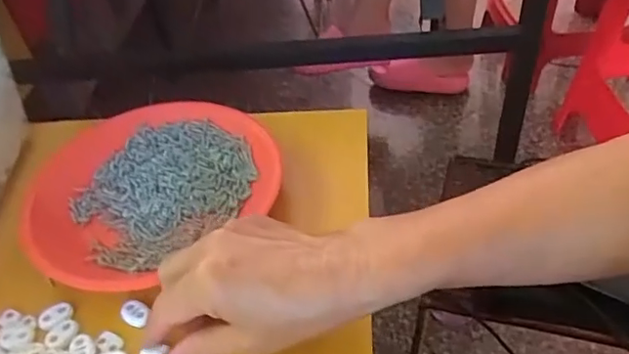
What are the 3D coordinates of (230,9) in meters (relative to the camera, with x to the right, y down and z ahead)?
(-0.280, -0.554, 1.857)

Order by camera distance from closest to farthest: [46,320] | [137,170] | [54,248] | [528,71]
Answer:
[46,320], [54,248], [137,170], [528,71]

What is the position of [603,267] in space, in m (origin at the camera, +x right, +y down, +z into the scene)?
(0.170, 0.053, 0.330)

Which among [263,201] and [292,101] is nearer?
[263,201]

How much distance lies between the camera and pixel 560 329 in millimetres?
563

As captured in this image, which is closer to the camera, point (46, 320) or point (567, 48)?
point (46, 320)

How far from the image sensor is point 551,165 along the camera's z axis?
1.116ft

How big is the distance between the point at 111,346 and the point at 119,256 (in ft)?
0.237

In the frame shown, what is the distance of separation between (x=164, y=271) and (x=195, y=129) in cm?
18.4

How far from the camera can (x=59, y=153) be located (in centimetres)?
49.3

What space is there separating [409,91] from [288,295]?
1.148 m

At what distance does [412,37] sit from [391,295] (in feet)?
1.523

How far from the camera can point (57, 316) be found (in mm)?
376

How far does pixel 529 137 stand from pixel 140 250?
40.28 inches

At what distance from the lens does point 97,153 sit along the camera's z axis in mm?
489

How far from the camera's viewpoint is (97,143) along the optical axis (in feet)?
1.637

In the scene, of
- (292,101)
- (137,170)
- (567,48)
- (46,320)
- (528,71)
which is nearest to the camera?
(46,320)

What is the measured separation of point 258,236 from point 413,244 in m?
0.088

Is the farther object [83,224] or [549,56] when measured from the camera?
[549,56]

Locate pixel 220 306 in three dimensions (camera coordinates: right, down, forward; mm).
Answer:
(-51, 70, 303)

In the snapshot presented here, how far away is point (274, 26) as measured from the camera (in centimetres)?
189.3

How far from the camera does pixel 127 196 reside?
0.450 m

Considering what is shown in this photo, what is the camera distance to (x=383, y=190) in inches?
46.33
